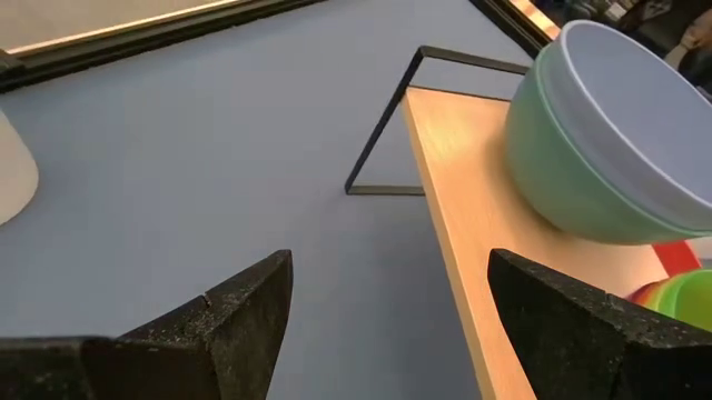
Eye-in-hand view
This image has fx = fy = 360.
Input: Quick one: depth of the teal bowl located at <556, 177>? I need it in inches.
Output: 8.1 inches or so.
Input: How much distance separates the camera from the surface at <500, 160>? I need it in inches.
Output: Around 10.8 inches.
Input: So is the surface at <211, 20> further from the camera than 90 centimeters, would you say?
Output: No
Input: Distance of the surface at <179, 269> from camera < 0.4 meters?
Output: Yes
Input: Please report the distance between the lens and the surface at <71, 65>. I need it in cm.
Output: It's roughly 34.1 centimeters from the lens.
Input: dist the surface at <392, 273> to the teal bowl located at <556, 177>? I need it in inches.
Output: approx 7.8 inches
